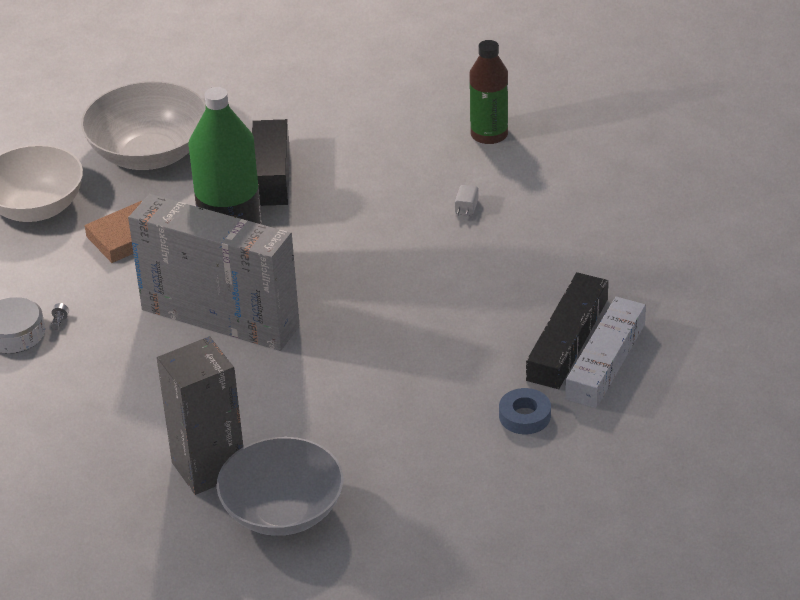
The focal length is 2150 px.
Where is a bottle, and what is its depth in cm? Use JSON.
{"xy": [488, 95], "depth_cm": 319.1}
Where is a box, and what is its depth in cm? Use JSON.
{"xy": [200, 411], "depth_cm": 262.8}
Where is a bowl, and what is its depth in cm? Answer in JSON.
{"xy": [37, 182], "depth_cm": 320.0}
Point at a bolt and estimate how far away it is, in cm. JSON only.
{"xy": [59, 315], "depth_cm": 295.6}
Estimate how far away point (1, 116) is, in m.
3.347
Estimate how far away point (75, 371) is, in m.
2.893
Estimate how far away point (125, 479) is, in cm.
273.4
